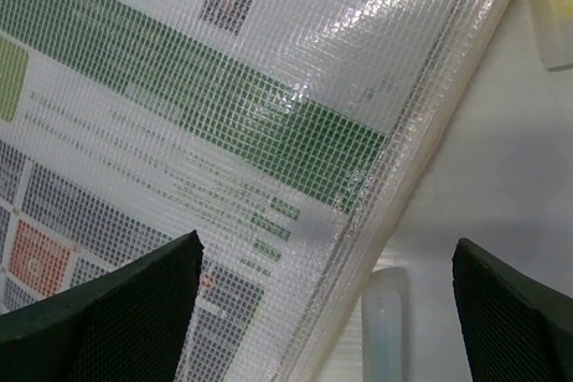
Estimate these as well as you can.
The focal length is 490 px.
the pale green pen horizontal offset from tool tip (m; count left as positive) = -0.024
